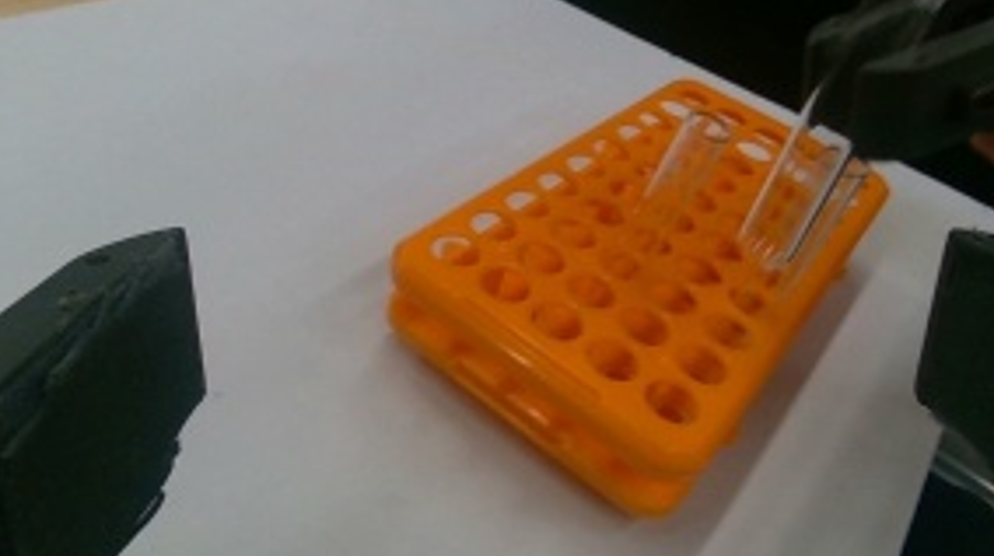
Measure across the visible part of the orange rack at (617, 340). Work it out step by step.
Physical size ~ 12.1 cm
Edge pixels: (505, 182), (775, 358)
Size in pixels = sqrt((775 - 505)**2 + (358 - 182)**2) = 322 px
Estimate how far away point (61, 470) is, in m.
0.066
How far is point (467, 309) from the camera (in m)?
0.253
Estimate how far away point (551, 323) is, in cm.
26.2
